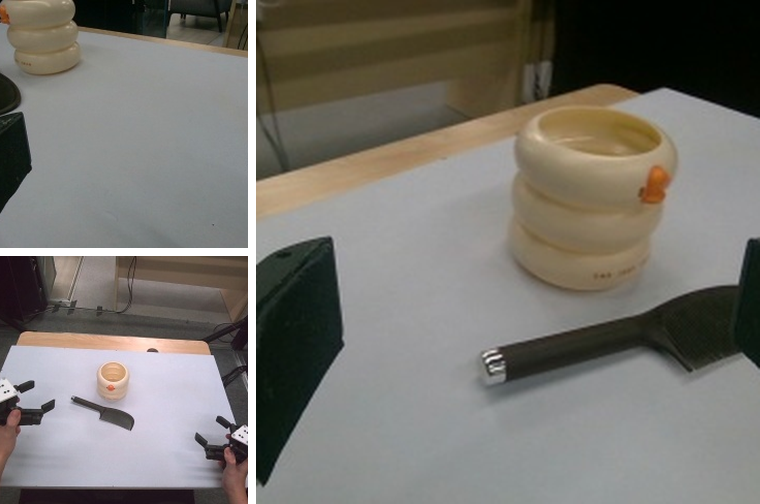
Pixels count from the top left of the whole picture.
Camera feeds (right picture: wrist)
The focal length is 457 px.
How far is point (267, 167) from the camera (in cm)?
176.5
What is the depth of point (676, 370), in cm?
26.2
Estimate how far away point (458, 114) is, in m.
2.101
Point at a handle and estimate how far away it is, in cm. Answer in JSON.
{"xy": [563, 349], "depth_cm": 24.9}
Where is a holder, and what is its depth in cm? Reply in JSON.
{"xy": [591, 200], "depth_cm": 26.3}
